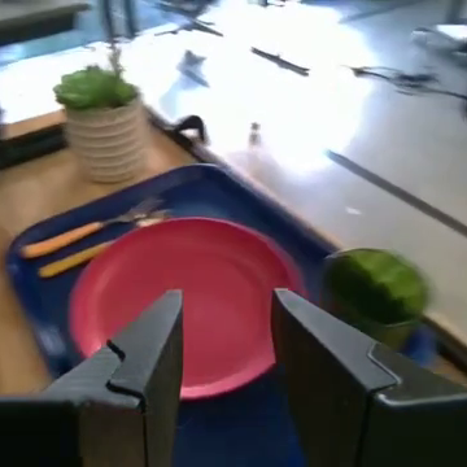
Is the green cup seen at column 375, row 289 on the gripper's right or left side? Right.
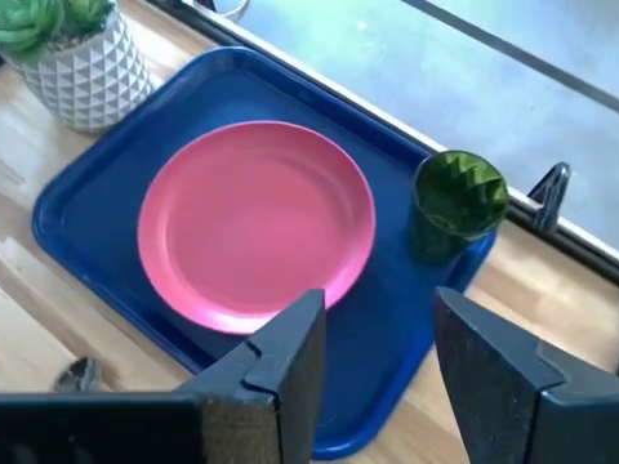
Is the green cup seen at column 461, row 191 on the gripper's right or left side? Right.
